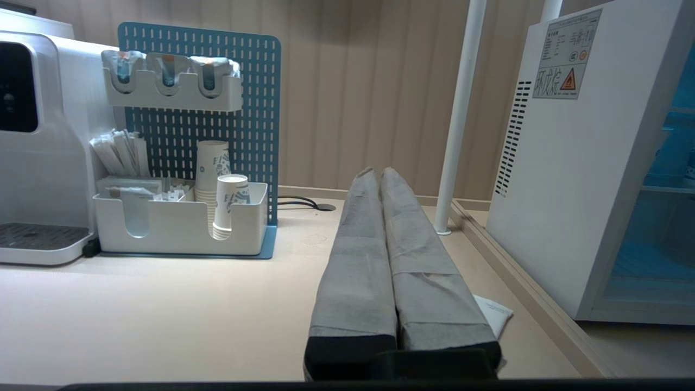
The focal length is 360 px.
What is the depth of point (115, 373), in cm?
38.4
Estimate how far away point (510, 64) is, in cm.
93.7
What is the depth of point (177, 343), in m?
0.433
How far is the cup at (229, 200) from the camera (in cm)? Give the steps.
Real size ≈ 5.6 cm
Edge pixels: (217, 200), (250, 202)
Size in the image = √((250 − 217)² + (202 − 200)²) = 33 px
Distance from the camera = focal length × real size / size in the image = 360 × 5.6 / 33 = 61.1 cm
